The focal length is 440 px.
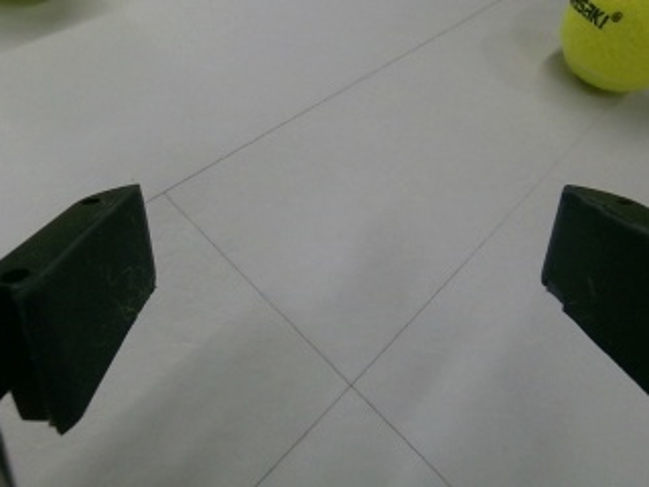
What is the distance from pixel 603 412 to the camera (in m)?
0.140

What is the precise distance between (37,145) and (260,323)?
107 mm

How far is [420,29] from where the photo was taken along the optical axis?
24.1 cm

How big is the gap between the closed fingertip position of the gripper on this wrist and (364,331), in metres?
0.047

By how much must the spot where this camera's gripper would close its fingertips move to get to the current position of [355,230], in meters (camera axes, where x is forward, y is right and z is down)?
(0.053, 0.008, 0.000)

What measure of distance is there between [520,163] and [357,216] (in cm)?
8.5

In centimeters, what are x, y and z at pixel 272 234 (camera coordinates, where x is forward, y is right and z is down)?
(15.4, -1.8, -0.3)

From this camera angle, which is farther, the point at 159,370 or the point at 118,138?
the point at 118,138

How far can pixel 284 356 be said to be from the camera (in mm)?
131

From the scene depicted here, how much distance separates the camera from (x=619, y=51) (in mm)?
202

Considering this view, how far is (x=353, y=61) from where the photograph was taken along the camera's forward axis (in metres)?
0.215

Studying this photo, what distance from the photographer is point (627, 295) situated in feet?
0.248

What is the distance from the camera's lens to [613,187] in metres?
0.198

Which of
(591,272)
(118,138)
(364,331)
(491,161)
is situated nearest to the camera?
(591,272)

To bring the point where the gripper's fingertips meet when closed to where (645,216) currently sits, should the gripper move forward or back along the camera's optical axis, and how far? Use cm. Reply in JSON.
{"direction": "back", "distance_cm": 2.9}

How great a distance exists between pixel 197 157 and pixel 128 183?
0.027 m

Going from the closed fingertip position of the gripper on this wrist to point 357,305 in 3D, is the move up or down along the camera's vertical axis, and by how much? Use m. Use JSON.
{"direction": "down", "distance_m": 0.025}

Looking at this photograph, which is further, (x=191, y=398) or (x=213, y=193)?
(x=213, y=193)

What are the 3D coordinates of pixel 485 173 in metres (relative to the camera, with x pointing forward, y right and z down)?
(0.189, 0.069, -0.030)

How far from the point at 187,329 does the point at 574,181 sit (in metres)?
0.174

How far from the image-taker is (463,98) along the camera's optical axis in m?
0.215

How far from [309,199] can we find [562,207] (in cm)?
9.3

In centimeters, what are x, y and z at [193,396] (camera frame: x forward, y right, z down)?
(12.0, -3.6, 4.2)

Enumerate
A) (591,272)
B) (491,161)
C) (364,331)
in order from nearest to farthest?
1. (591,272)
2. (364,331)
3. (491,161)

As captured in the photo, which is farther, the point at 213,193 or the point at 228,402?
the point at 213,193

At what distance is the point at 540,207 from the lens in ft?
0.603
